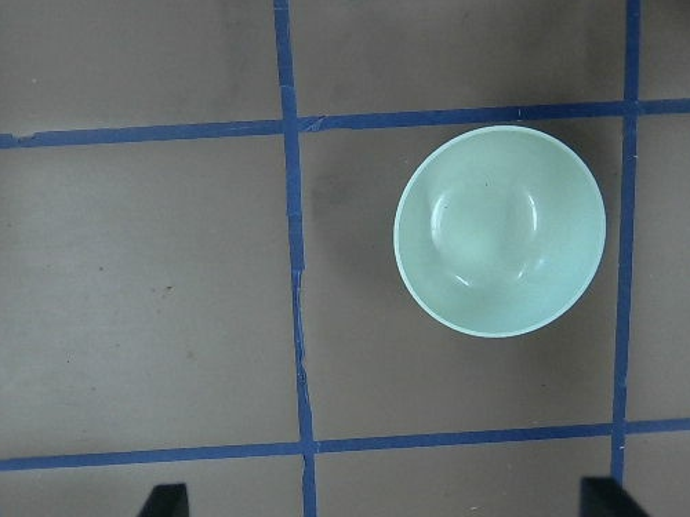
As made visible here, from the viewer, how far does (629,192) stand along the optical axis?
46.5 cm

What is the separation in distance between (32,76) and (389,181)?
0.836 feet

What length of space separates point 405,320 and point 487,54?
0.644 feet

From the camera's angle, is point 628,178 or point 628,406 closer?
point 628,178

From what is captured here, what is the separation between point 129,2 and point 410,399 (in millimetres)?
344

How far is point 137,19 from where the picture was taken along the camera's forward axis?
0.43 meters

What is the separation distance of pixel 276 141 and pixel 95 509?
0.31 meters

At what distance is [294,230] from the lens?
1.507 ft

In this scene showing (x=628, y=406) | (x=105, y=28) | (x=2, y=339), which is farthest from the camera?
(x=628, y=406)

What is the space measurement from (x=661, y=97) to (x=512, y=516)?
33.3 centimetres

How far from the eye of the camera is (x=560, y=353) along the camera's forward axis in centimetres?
48.4

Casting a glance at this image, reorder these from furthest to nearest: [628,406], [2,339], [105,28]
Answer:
[628,406], [2,339], [105,28]

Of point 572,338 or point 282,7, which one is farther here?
point 572,338

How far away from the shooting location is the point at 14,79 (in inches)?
17.02

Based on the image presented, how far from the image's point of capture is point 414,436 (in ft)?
1.61

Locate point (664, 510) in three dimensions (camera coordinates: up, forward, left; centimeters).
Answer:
(-20.1, 51.1, -25.3)

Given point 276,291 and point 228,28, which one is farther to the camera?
point 276,291

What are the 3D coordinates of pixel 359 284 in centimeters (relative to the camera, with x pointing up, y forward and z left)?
(-1.9, 46.8, -1.1)

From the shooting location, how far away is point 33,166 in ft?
1.45

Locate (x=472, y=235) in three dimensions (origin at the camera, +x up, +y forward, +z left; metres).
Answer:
(0.017, 0.461, -0.091)

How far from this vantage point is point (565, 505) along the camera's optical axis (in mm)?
506

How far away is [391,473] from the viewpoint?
0.49 metres

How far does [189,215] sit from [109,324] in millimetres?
100
